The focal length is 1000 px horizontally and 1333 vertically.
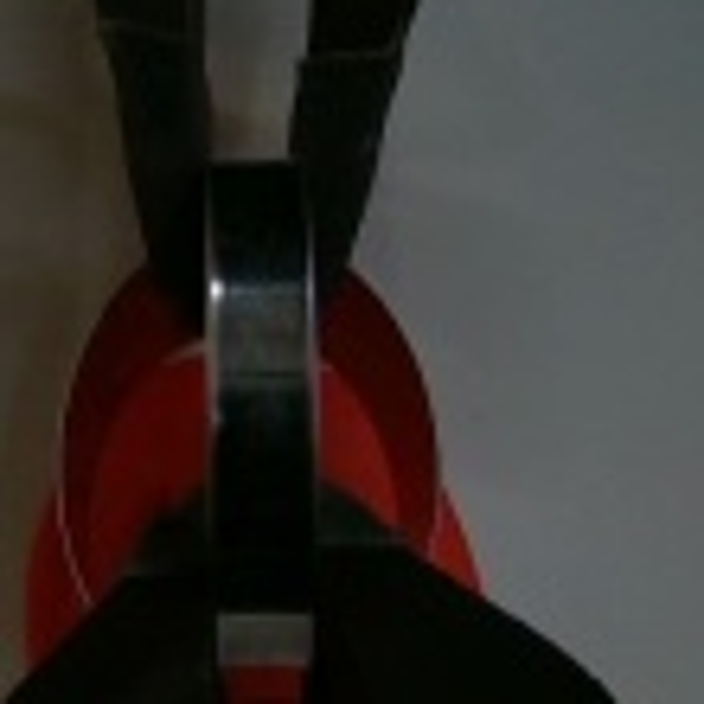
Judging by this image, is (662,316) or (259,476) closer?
(259,476)

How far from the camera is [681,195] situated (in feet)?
0.801

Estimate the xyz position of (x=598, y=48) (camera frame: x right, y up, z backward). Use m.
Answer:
(0.059, 0.055, -0.257)

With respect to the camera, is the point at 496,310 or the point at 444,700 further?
the point at 496,310

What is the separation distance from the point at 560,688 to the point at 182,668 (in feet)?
0.110

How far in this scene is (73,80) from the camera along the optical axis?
0.750 ft

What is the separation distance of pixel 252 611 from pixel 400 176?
139 mm

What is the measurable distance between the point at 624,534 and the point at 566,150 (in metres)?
0.072

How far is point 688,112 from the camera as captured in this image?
25.4 cm

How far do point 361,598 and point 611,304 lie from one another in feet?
0.450

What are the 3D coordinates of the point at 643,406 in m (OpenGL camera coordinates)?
(0.060, -0.009, -0.221)

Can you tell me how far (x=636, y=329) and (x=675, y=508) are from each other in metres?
0.032

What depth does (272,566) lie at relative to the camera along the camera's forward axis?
0.105 metres

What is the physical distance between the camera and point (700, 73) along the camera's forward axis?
10.21 inches

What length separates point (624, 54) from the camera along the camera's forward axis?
258mm

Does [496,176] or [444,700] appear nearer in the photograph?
[444,700]

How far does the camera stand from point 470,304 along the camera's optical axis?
223 millimetres

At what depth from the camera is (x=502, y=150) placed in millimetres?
241

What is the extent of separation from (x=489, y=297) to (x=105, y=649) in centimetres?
14.4

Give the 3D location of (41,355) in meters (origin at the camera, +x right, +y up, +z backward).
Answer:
(-0.064, 0.000, -0.201)

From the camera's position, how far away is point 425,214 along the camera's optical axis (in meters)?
0.231
